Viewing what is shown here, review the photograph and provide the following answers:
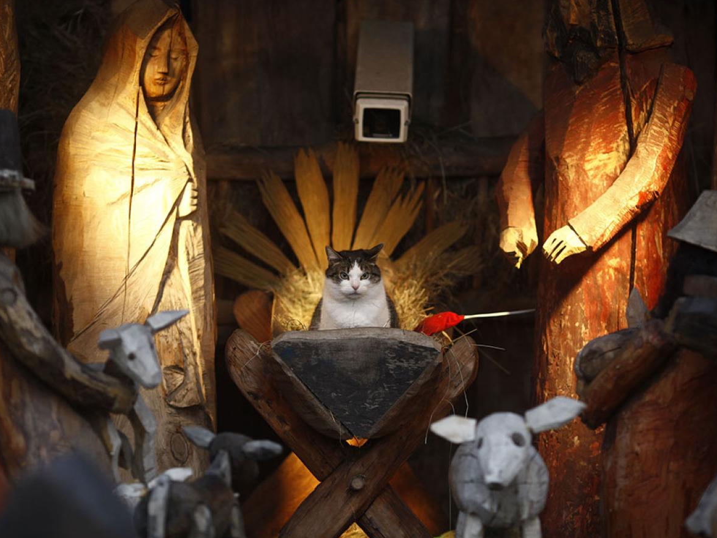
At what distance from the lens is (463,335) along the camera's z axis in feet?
13.5

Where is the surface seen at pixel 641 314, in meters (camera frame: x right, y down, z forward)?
(0.89, 0.14, 3.26)

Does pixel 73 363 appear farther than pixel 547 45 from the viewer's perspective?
No

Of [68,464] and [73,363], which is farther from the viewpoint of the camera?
[73,363]

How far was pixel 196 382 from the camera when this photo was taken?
13.5ft

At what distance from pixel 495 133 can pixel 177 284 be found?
80.3 inches

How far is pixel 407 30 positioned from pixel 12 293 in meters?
2.83

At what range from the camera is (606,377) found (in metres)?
3.12

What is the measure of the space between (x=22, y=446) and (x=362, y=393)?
3.77 ft

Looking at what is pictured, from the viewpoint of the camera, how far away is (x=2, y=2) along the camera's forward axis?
400 centimetres

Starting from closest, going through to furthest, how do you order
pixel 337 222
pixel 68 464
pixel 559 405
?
pixel 68 464 < pixel 559 405 < pixel 337 222

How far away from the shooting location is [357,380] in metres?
3.52

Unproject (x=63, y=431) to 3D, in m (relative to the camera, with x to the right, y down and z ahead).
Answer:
(-0.82, 0.45, 2.90)

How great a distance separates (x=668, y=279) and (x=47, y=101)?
3202mm

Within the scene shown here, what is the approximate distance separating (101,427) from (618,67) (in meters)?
2.35

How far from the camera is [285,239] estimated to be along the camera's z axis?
5.31 meters

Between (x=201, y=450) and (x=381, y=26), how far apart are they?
90.0 inches

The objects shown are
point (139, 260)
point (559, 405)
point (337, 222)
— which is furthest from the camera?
point (337, 222)

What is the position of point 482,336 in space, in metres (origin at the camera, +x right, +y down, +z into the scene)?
(0.65, 0.35, 5.44)

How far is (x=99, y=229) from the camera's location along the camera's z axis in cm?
401

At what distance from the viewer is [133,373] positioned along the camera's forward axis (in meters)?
2.84

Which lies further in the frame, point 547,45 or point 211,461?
point 547,45

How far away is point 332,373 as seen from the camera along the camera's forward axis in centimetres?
352
